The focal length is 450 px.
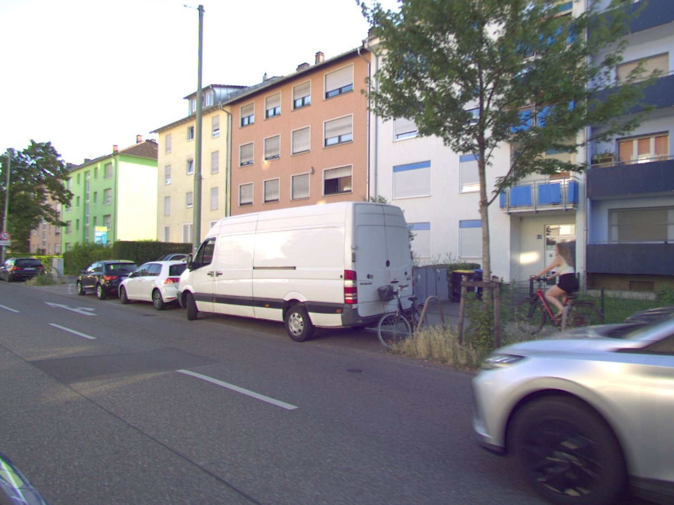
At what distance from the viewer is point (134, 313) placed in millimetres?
14358

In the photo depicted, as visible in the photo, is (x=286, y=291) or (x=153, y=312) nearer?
(x=286, y=291)

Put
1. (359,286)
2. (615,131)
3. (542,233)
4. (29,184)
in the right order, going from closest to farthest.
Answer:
(615,131), (359,286), (542,233), (29,184)

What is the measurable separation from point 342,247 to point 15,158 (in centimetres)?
3538

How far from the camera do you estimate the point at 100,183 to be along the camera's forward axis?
5135cm

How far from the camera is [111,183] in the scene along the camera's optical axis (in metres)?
49.1

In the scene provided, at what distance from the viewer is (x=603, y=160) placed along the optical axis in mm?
16232

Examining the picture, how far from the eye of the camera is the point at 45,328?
409 inches

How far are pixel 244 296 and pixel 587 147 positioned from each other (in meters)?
7.10

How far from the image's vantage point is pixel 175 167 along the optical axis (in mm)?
39312

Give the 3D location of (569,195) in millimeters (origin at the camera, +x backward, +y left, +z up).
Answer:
(-15793, -8427, 2020)

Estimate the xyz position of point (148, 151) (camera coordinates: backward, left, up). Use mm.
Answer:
(-52511, 21460, 11283)

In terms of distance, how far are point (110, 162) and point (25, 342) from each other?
152 feet

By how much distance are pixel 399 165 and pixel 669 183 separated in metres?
11.3

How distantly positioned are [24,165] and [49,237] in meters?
37.7

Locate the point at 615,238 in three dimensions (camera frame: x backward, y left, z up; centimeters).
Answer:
(-1626, -1042, 52)

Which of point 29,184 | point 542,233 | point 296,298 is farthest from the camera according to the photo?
point 29,184

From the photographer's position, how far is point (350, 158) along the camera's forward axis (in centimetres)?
2454

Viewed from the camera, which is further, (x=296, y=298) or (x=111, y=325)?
(x=111, y=325)

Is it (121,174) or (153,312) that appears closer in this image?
(153,312)

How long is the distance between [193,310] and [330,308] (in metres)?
5.04

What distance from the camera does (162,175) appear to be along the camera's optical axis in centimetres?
4097

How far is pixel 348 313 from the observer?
7.77 metres
